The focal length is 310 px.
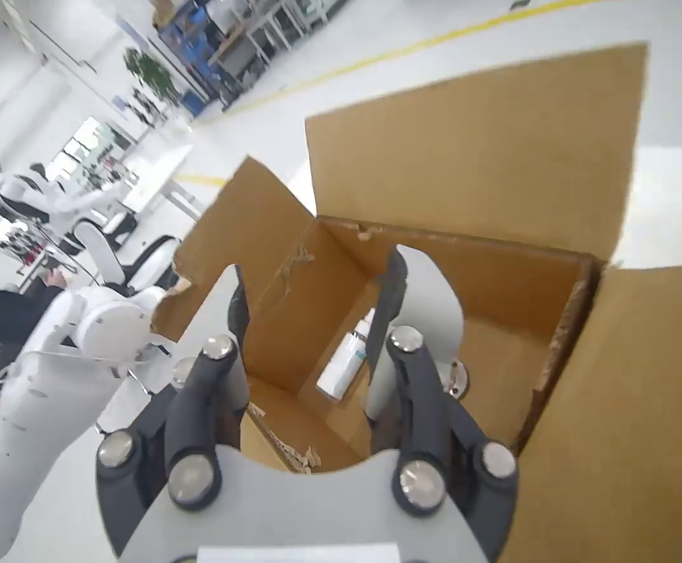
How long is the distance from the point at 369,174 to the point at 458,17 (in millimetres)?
2551

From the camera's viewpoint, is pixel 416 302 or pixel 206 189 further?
pixel 206 189

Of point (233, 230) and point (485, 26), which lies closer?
point (233, 230)

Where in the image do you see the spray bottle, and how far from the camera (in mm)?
(346,360), 422 mm

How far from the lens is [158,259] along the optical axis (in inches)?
80.73

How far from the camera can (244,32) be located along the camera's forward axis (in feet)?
14.39

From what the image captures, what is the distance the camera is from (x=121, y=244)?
162.54 inches

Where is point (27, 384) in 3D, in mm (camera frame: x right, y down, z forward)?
(-343, 114, 292)

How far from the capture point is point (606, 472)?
12.9 centimetres

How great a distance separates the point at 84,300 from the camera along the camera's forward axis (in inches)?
12.64

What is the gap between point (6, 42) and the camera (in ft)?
14.32

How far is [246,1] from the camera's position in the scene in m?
4.22

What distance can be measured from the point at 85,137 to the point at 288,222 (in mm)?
6883

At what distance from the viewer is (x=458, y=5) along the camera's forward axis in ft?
6.98

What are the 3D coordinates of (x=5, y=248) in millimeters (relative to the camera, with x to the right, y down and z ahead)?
(-5629, -534, 4379)

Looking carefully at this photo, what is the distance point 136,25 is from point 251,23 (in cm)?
178.1

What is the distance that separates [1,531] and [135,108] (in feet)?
22.37

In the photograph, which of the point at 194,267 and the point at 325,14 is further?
the point at 325,14
